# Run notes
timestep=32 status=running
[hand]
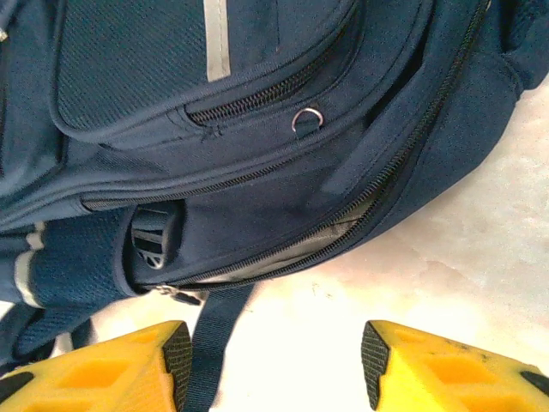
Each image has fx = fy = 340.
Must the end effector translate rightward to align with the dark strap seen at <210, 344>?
No.

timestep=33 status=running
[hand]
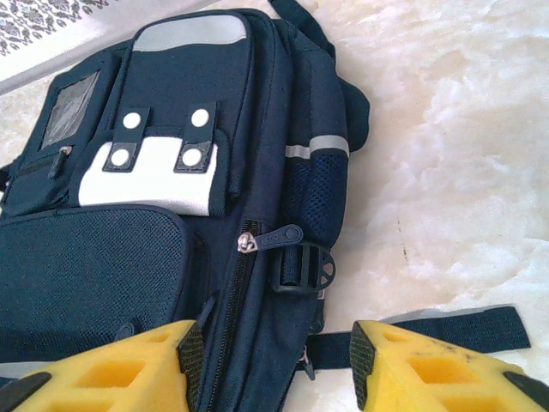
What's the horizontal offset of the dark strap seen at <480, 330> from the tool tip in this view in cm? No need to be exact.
Compared with the fingertips, the dark strap seen at <480, 330> sits off to the side by 13 cm right.

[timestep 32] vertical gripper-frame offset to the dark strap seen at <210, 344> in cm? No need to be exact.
In the gripper's own frame, the dark strap seen at <210, 344>'s up/down displacement from the approach line is 10 cm down.

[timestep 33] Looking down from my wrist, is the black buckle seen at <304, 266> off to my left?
No.

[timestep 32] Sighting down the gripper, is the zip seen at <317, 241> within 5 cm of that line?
Yes.

